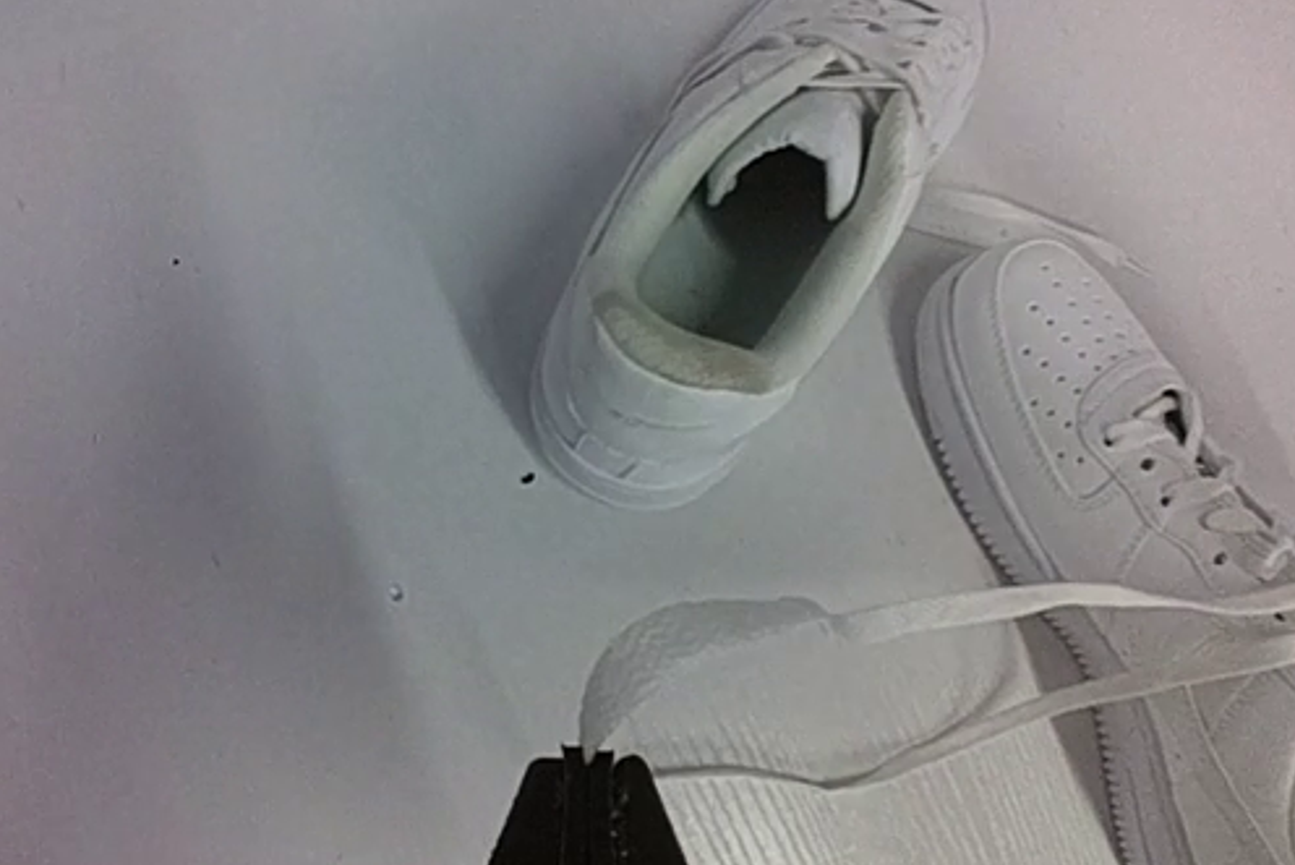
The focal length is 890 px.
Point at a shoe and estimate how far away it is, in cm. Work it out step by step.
Location: (732, 257)
Edge pixels: (646, 146), (868, 285)
Span in the image = √((868 - 646)² + (285 - 146)²) = 262 px
Actual span ≈ 7.3 cm
Distance from the camera = focal length · actual span / span in the image = 890 · 7.3 / 262 = 24.8 cm
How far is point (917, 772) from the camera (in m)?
0.268
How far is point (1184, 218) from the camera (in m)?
0.369
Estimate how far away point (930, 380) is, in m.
0.306
